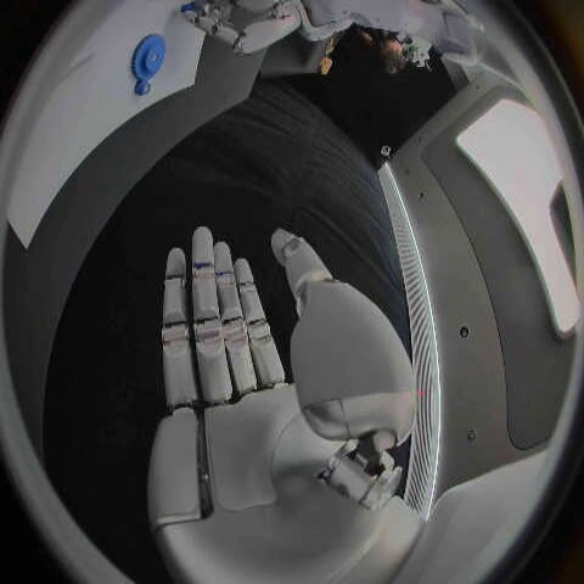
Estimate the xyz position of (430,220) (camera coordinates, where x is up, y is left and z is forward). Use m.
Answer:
(0.653, -1.621, 1.398)

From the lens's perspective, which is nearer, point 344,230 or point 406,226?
point 344,230

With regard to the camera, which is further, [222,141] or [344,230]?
[344,230]

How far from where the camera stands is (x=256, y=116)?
103.6 cm

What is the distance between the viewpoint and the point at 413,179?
68.98 inches

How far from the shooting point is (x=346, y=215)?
111.9 cm

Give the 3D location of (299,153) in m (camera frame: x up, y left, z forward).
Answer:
(0.869, -0.091, 1.118)

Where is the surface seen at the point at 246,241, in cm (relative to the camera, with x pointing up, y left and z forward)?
(16.2, 16.7, 63.3)

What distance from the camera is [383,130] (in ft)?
6.873

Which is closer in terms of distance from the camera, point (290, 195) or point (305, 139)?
point (290, 195)

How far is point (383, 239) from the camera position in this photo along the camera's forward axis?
1.346 m

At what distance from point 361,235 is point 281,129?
0.977 meters

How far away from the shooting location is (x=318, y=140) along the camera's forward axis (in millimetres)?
1421

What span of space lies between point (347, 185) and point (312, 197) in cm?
62.2

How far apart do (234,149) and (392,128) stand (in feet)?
9.703

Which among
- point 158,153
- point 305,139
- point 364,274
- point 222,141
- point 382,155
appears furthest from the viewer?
point 382,155

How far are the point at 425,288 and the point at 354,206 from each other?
38.51 inches

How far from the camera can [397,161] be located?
2.173 m

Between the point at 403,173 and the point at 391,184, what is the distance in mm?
280

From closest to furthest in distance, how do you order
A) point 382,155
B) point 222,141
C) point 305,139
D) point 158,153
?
point 158,153 → point 222,141 → point 305,139 → point 382,155

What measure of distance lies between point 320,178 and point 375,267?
26.46 inches

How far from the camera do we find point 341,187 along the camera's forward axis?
1.253m

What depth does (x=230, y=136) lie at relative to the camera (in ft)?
2.611
